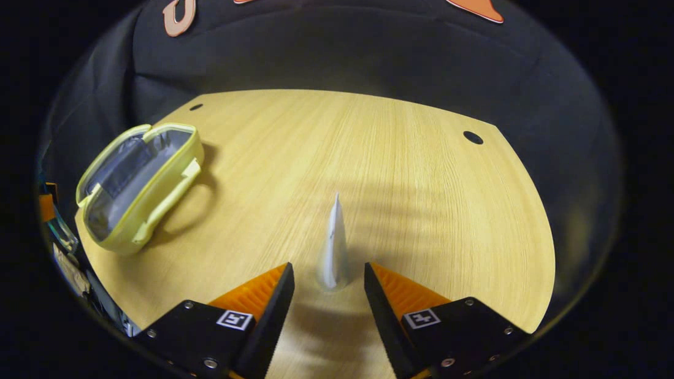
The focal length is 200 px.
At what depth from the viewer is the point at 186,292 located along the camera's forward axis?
154mm

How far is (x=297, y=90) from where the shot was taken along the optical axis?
51.4 cm

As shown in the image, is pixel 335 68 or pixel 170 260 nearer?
pixel 170 260

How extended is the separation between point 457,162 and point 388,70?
312 millimetres

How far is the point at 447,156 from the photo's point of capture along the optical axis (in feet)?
1.044

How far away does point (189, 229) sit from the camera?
0.706ft

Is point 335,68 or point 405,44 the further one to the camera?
point 335,68

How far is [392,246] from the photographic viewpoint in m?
0.212

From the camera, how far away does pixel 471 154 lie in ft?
1.068

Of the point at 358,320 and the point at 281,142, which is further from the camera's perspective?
the point at 281,142

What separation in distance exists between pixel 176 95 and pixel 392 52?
76.9 centimetres

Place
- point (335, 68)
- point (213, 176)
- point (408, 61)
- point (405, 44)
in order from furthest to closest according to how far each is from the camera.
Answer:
1. point (335, 68)
2. point (408, 61)
3. point (405, 44)
4. point (213, 176)

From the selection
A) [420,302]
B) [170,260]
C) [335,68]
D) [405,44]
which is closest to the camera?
[420,302]

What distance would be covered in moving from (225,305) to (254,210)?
0.175 metres

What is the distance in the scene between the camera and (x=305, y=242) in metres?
0.215

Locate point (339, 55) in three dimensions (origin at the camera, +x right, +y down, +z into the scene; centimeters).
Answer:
(1.3, -38.3, 39.0)

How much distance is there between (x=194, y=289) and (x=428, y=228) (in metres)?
0.303

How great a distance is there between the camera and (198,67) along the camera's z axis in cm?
43.5

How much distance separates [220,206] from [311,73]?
45.9 cm

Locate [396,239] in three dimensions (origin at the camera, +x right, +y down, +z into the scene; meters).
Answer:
(0.070, 0.067, 0.218)

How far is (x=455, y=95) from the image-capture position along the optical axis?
402 mm

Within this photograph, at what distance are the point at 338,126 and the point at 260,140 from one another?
15.7 cm

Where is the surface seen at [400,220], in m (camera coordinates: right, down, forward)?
(0.080, 0.044, 0.235)
